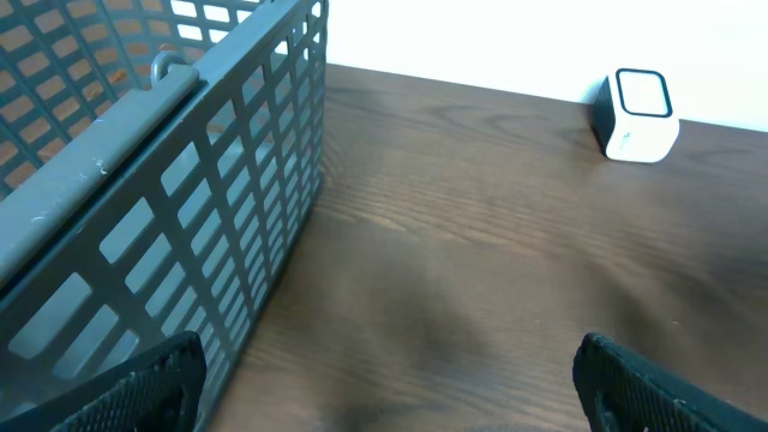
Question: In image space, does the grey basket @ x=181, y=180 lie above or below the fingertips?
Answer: Above

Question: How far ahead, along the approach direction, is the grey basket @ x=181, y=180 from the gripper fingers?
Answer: About 90 millimetres

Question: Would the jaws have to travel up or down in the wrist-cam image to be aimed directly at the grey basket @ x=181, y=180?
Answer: Up

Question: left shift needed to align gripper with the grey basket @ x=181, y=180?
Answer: Yes

